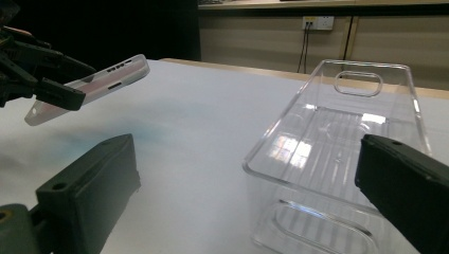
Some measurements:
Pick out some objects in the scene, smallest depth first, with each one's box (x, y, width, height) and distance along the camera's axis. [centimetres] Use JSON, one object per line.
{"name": "clear plastic bin", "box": [244, 60, 186, 194], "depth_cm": 12.6}
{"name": "white power outlet", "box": [302, 16, 33, 15], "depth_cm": 131.1}

